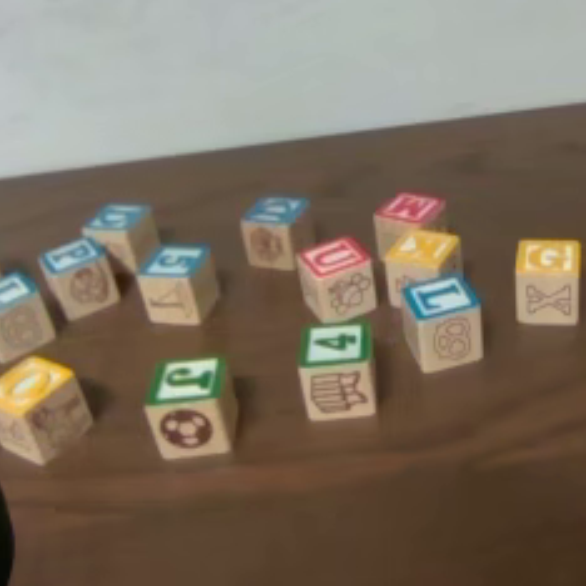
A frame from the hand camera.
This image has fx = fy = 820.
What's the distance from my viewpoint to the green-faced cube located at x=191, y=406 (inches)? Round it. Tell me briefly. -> The green-faced cube located at x=191, y=406 appears at a camera distance of 13 in.
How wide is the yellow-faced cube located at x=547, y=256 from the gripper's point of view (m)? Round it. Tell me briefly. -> Side to side, the width of the yellow-faced cube located at x=547, y=256 is about 0.03 m.
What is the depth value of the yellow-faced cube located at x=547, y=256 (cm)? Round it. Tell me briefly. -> In camera coordinates, the yellow-faced cube located at x=547, y=256 has a depth of 39 cm.
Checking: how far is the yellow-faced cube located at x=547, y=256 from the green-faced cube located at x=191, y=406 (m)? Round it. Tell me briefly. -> The yellow-faced cube located at x=547, y=256 and the green-faced cube located at x=191, y=406 are 0.18 m apart.
